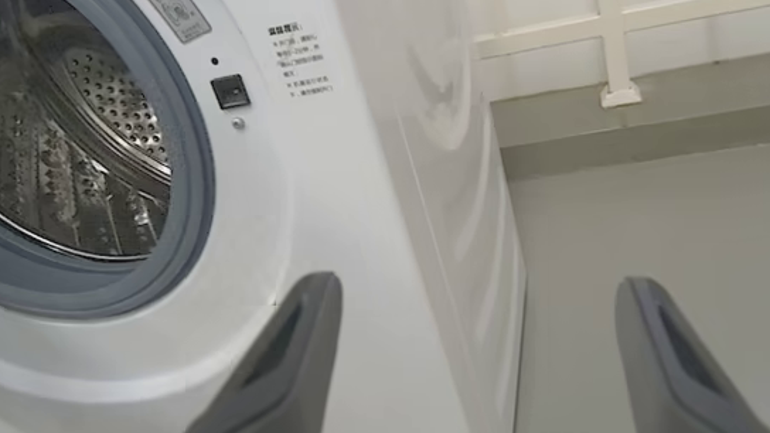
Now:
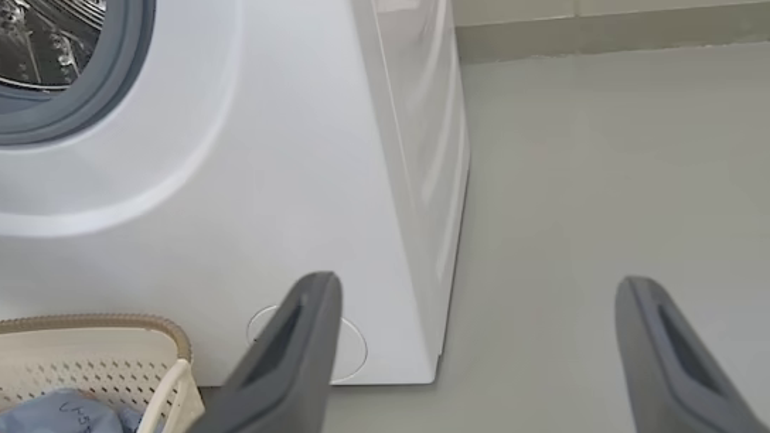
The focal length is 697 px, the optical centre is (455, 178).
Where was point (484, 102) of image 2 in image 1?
[537, 218]
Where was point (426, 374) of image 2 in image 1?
out of view
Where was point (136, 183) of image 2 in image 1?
[203, 348]
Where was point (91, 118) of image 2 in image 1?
[161, 291]
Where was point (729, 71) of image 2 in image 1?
out of view
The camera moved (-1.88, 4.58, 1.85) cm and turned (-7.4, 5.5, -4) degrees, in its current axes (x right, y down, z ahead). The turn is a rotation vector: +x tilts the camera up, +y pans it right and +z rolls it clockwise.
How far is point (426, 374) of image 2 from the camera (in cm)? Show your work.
Same point in image 1: out of view, so can't triangulate
Depth by eye ≈ 59.7 cm
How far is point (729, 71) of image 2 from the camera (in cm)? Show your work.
Same point in image 1: out of view, so can't triangulate
Depth by eye ≈ 104.0 cm
